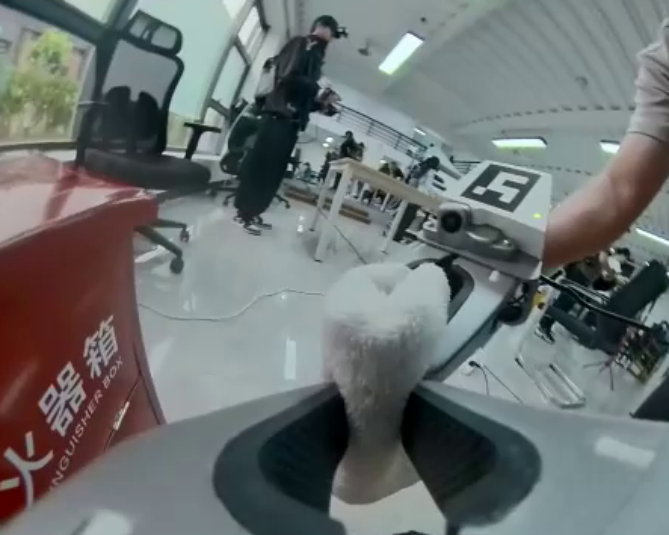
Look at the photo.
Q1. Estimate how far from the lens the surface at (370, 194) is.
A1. 5.534 meters

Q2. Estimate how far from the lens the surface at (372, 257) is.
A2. 2.348 meters

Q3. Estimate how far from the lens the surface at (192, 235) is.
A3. 1.392 meters

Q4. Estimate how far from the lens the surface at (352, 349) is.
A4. 0.078 meters

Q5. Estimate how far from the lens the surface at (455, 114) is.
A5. 3.633 meters

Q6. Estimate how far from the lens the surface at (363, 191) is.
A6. 5.499 meters

